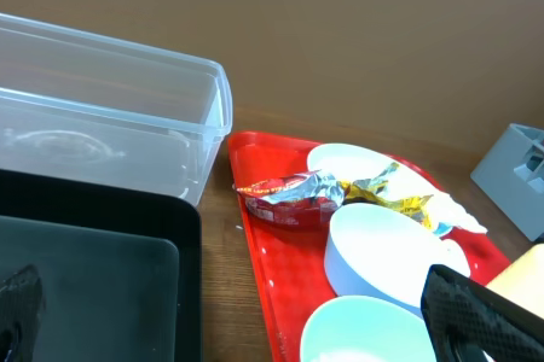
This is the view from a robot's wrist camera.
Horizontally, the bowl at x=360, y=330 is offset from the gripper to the right.
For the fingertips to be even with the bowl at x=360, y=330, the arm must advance twelve centimetres.
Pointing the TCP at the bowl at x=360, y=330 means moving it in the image down.
